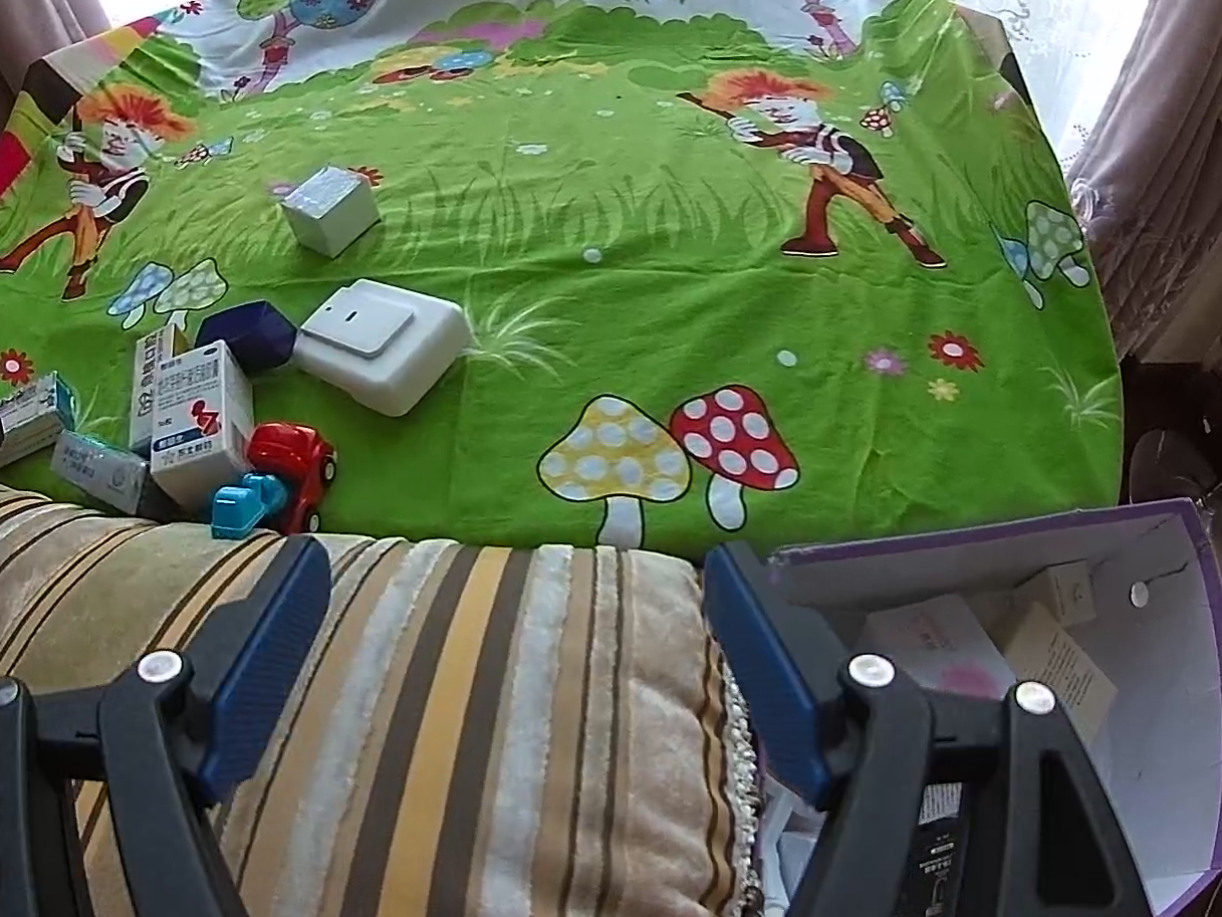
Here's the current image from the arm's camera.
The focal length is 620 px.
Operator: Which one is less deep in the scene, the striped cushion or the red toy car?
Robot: The striped cushion
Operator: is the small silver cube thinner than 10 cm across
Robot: Yep
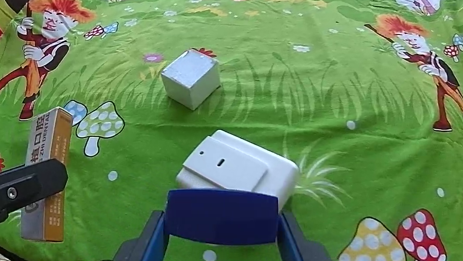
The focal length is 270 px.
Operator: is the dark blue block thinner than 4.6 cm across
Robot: Yep
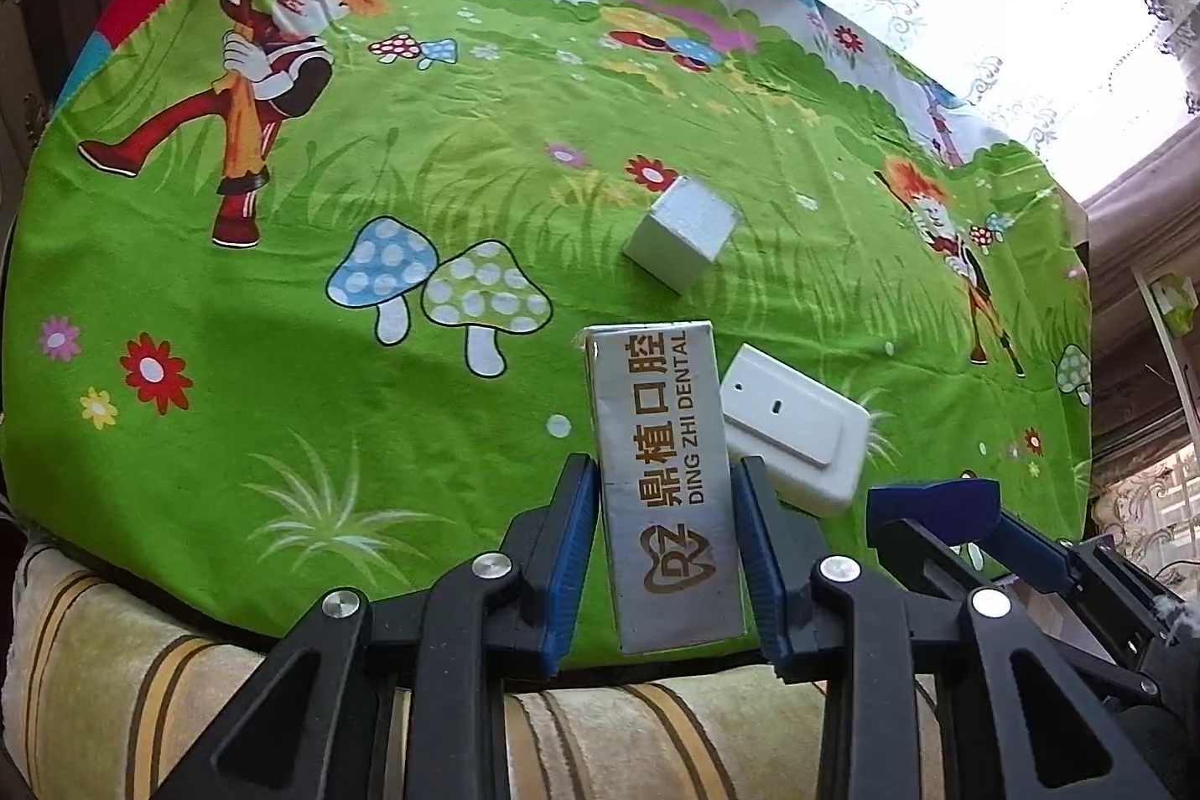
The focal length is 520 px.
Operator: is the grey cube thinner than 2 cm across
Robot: Nope
